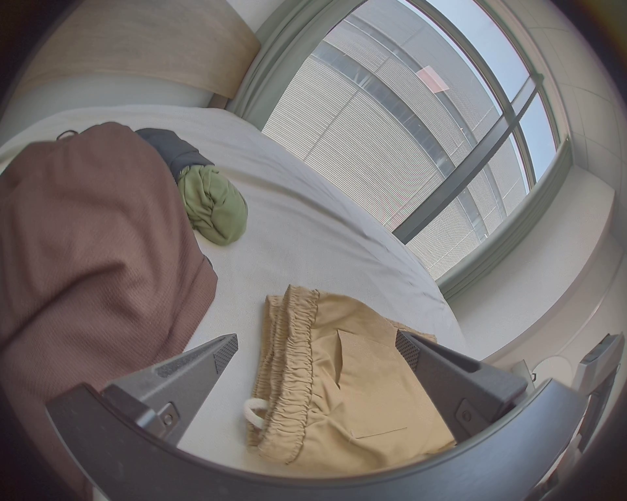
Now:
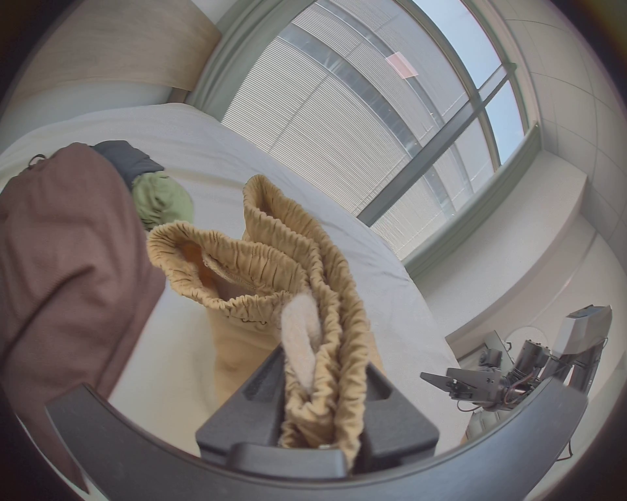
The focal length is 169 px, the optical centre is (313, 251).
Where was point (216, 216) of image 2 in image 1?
[268, 221]
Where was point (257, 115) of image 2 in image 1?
[295, 128]
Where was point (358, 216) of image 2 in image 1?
[393, 232]
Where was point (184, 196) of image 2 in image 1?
[239, 194]
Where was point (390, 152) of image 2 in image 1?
[421, 168]
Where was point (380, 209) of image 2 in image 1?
[414, 227]
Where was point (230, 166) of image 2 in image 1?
[275, 173]
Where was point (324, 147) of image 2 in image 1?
[360, 162]
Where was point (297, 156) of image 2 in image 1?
[333, 170]
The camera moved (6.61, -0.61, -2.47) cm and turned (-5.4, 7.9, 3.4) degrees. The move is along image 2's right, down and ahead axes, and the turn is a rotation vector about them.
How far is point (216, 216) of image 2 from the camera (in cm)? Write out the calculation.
Match in image 1: (268, 221)
Lens distortion: too large to triangulate
Depth by eye: about 29.7 cm
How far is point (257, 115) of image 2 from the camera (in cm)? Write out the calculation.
Match in image 1: (295, 128)
Lens distortion: too large to triangulate
Depth by eye: about 87.3 cm
